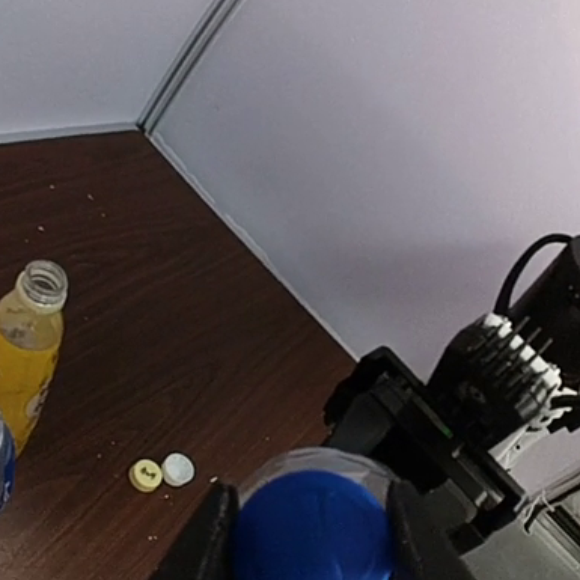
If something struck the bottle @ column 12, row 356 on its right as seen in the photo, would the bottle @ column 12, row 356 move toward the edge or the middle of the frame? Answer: the edge
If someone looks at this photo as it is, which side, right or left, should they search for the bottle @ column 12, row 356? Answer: left
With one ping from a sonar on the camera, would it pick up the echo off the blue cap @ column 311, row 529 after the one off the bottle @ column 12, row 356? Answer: no
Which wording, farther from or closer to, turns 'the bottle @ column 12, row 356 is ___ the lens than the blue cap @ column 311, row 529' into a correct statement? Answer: farther from
